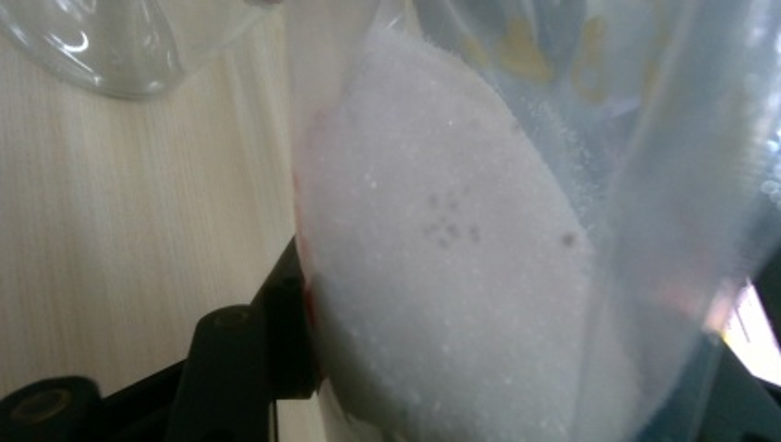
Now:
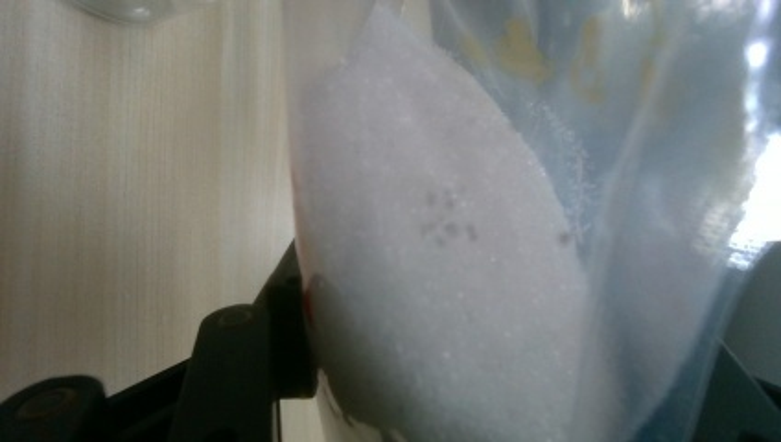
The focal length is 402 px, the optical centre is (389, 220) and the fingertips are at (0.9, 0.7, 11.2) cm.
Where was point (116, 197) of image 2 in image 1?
[169, 259]
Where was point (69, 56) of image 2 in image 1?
[101, 138]
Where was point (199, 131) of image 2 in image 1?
[230, 182]
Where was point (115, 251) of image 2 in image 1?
[177, 310]
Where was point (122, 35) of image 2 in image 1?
[144, 110]
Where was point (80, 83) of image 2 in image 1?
[116, 161]
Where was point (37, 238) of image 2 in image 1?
[107, 311]
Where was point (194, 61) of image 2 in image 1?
[211, 118]
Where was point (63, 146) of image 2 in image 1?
[112, 220]
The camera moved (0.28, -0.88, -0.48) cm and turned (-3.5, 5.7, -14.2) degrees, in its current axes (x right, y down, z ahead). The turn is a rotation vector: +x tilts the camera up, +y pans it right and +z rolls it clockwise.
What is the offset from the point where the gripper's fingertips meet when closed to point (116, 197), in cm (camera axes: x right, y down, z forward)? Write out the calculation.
Match in image 1: (169, 259)
Lens distortion: small
Without the rotation = (169, 259) rotated by (3.5, -5.7, 14.2) degrees = (114, 173)
Shift in y = 173 - 197 = -24 px
Pixels from centre = 173 - 220 = -47 px
Depth = (focal length * move down - pixels from centre * move ahead) / shift = (402 * (-0.88) - (-47) * (-0.48)) / (-24) = (-353.76 - 22.56) / (-24) = -376.32 / (-24) = 15.7 cm
Right of the camera = (x - centre x) * depth / focal length = (116 - 389) * 15.7 / 402 = -10.7 cm
Down from the camera = (y - centre y) * depth / focal length = (197 - 220) * 15.7 / 402 = -0.9 cm
Offset = (right, down, depth) - fingertips = (-10.7, -0.9, 15.7) - (0.9, 0.7, 11.2) = (-11.6, -1.6, 4.5) cm
Between the fingers? no
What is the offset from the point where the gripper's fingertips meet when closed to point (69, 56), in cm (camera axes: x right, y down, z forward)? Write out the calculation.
Match in image 1: (101, 138)
Lens distortion: small
Without the rotation = (101, 138) rotated by (3.5, -5.7, 14.2) degrees = (65, 24)
Shift in y = 24 - 56 = -32 px
Pixels from centre = 24 - 220 = -196 px
Depth = (focal length * move down - pixels from centre * move ahead) / shift = (402 * (-0.88) - (-196) * (-0.48)) / (-32) = (-353.76 - 94.08) / (-32) = -447.84 / (-32) = 14.0 cm
Right of the camera ≈ -11.3 cm
Down from the camera ≈ -5.8 cm
Offset = (right, down, depth) - fingertips = (-11.3, -5.8, 14.0) - (0.9, 0.7, 11.2) = (-12.2, -6.5, 2.8) cm
Between the fingers? no
